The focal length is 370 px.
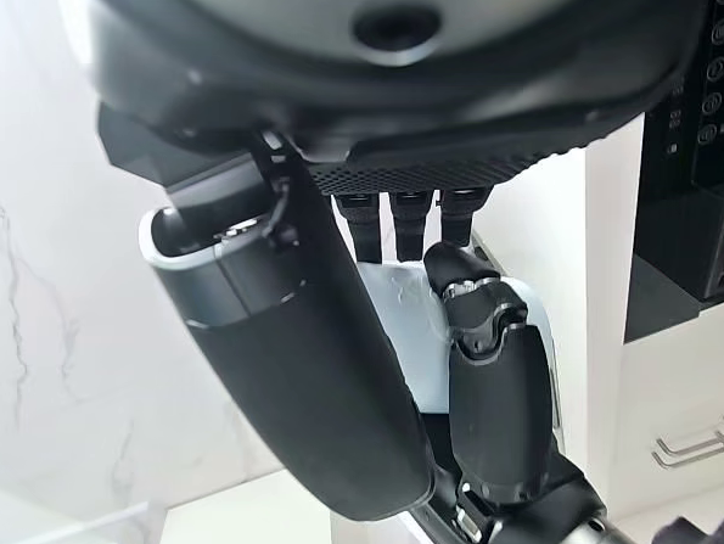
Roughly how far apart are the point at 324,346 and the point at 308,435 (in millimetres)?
19

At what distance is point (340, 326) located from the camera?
0.065 meters

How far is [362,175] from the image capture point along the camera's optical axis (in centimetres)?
8.3

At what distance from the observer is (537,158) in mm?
63

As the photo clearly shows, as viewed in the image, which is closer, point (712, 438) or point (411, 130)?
point (411, 130)

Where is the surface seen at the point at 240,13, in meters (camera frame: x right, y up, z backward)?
(-0.013, 0.027, -0.041)

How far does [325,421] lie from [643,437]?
779 millimetres

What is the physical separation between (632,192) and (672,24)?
292 mm

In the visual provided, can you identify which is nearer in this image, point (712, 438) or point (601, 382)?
point (601, 382)

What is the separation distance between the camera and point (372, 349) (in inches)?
2.84

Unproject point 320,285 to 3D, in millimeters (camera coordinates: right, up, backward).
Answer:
(-7, -2, -63)

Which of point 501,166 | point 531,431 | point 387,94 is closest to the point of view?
point 387,94

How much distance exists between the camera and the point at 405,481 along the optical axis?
0.081 m

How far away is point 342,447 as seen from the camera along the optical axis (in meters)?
0.071

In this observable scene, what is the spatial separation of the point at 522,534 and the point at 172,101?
0.185 meters

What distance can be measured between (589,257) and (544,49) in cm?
33.3

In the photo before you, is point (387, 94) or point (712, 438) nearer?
point (387, 94)

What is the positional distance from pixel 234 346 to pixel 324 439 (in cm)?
2.6

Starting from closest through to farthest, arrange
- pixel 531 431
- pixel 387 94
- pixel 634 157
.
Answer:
pixel 387 94
pixel 531 431
pixel 634 157

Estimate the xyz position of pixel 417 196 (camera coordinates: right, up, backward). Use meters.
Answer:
(0.021, 0.028, -0.138)

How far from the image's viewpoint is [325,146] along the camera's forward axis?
2.16 inches

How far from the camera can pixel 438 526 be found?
167 millimetres

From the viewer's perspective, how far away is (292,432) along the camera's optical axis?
0.224ft
